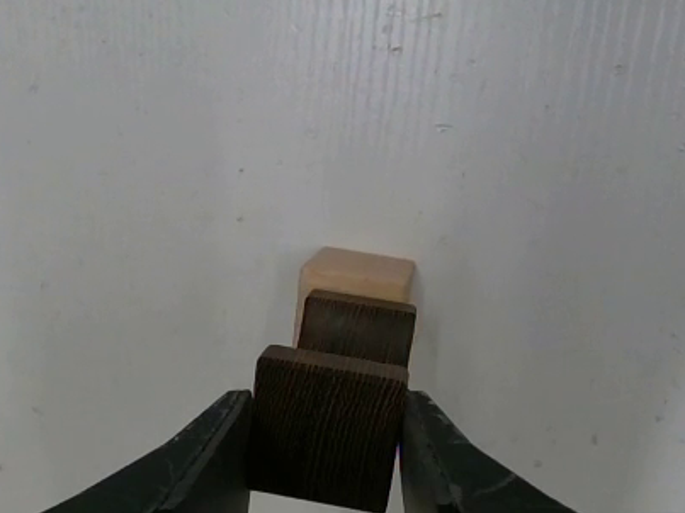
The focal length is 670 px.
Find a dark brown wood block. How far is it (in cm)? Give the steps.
Position in the image: (328, 408)
Opposite edges: (310, 501), (336, 355)
Span in pixels = √((336 - 310)² + (501 - 355)²) = 148 px
Real span ≈ 3.1 cm
Depth = focal length · real span / span in pixels = 670 · 3.1 / 148 = 14.0 cm
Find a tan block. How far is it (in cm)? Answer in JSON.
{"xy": [335, 270], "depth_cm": 19.9}
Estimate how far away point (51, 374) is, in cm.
24.8
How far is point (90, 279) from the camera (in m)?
0.232
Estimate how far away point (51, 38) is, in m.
0.208
